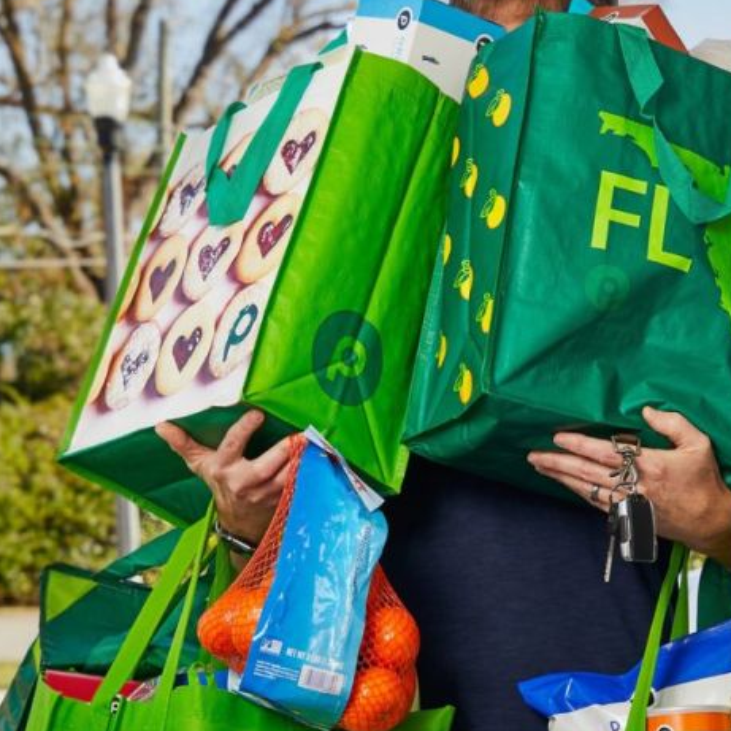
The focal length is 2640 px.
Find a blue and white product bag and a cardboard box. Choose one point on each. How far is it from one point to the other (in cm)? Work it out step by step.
Blue and white product bag: pixel (316, 592), depth ≈ 221.2 cm
Cardboard box: pixel (422, 35), depth ≈ 236.0 cm
Difference across the image ≈ 50.0 cm
Depth difference = 236.0 − 221.2 = 14.8 cm
Distance = √(difference across the image² + depth difference²) = √(50.0² + 14.8²) = 52.1 cm
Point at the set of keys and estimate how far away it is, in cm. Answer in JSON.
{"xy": [630, 511], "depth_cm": 221.3}
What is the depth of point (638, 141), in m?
2.217
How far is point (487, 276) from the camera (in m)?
2.213
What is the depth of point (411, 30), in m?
2.356
